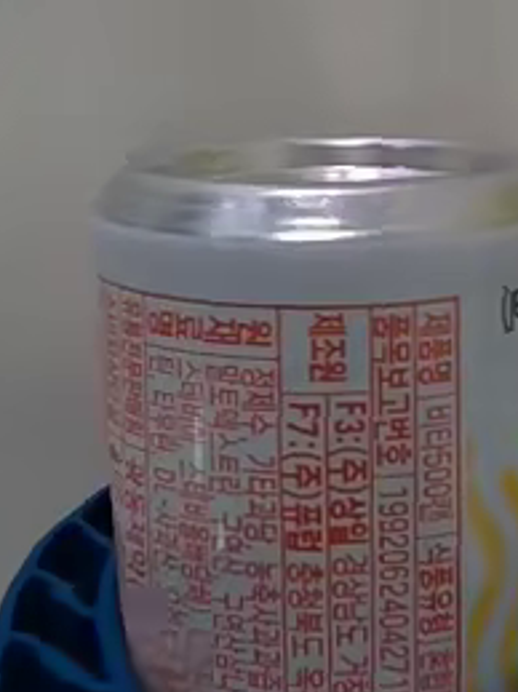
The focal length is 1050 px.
camera range to the pale-labelled can @ (327, 508) (meters):
0.101
measured depth of pixel (305, 407) (meters):
0.098
shallower of pixel (388, 434) and pixel (12, 284):
pixel (388, 434)
pixel (196, 297) vs pixel (497, 30) closest:
pixel (196, 297)
pixel (476, 113) camera distance (meters):
0.151
pixel (65, 546) depth value (meters):
0.124
point-to-point distance pixel (12, 284)–the pale-labelled can @ (327, 508) (meters):
0.064
